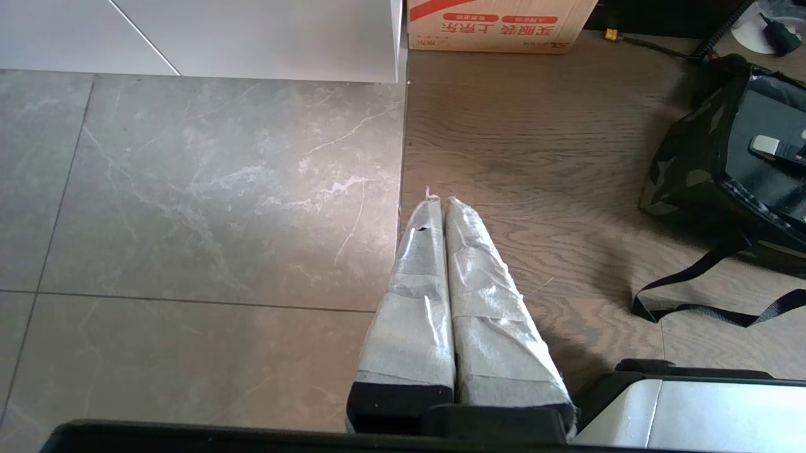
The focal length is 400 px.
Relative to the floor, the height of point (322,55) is 0.17 metres.
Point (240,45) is 0.19 metres above the floor.
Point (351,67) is 0.14 metres above the floor.
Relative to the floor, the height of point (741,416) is 0.25 metres.
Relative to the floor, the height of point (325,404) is 0.00 metres.
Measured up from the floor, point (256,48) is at 0.18 metres.
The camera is 0.67 metres above the floor.
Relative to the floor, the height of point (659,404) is 0.25 metres.
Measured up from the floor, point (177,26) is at 0.22 metres.
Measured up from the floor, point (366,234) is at 0.00 metres.
